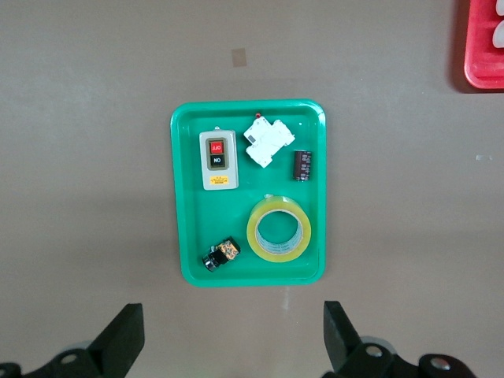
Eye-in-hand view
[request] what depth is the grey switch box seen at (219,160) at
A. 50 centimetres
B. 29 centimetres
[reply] A
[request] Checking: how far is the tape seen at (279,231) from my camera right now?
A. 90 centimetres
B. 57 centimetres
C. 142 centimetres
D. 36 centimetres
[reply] B
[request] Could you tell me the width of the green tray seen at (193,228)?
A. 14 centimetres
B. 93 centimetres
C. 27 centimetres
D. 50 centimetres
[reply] C
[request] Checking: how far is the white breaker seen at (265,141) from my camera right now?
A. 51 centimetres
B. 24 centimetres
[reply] A
